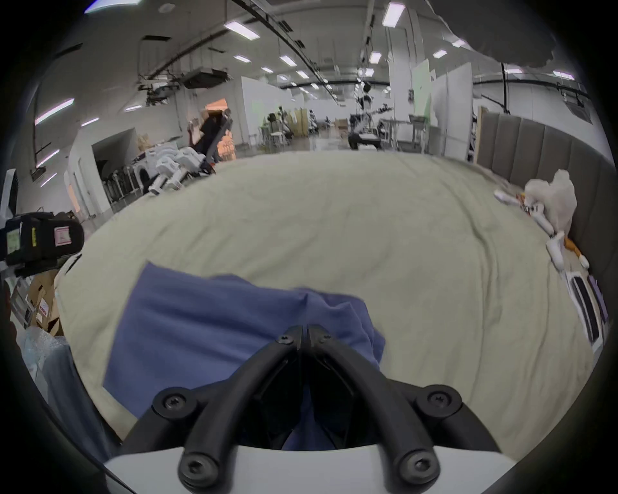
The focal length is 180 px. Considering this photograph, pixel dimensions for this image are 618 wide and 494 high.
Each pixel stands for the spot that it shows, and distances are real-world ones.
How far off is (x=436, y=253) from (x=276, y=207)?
281 mm

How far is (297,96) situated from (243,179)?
6.961 m

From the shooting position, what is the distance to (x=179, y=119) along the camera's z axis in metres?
4.702

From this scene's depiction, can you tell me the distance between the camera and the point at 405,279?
0.180m

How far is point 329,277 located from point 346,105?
7049 millimetres

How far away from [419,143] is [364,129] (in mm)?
1552

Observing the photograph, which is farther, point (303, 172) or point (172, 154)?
point (172, 154)

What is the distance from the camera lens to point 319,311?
4.67 inches

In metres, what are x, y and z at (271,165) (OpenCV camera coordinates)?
(-0.150, -0.323, 0.666)

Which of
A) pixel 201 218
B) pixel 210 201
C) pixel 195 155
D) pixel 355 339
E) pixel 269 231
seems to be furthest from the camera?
pixel 195 155

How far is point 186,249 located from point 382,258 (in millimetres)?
292

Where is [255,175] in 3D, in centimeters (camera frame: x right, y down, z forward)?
(-17.9, -24.0, 56.4)

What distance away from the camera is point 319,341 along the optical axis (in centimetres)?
7.7

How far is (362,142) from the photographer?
323.0 centimetres

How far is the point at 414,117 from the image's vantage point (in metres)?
2.490

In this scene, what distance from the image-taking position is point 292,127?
578.4 centimetres

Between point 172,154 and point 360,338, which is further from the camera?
point 172,154

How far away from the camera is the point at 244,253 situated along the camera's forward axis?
237mm

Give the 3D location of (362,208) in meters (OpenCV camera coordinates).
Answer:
(0.096, -0.070, 0.314)

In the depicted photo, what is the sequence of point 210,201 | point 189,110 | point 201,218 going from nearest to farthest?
point 201,218 < point 210,201 < point 189,110

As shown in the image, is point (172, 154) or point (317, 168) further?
point (172, 154)

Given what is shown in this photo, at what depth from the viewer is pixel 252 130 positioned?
539.5cm

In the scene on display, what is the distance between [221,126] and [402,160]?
163.8 cm
